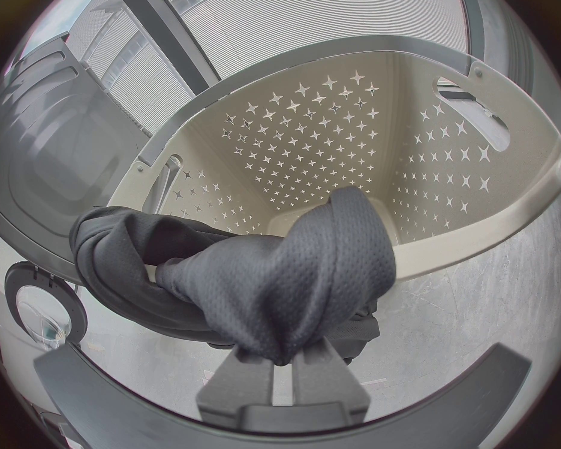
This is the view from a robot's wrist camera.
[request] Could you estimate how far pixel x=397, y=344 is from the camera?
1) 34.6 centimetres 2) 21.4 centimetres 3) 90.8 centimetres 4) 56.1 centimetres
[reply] 2)
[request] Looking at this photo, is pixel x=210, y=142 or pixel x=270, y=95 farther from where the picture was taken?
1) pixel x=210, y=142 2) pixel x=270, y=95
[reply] 1)
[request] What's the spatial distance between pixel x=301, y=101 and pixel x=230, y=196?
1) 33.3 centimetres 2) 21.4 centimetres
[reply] 2)
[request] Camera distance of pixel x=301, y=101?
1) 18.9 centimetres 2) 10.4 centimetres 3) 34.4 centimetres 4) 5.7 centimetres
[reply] 1)
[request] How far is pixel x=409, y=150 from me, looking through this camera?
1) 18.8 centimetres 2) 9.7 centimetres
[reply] 1)
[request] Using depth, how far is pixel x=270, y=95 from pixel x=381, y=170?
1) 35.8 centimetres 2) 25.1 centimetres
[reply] 2)
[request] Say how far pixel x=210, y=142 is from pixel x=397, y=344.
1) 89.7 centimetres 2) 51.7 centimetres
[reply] 2)
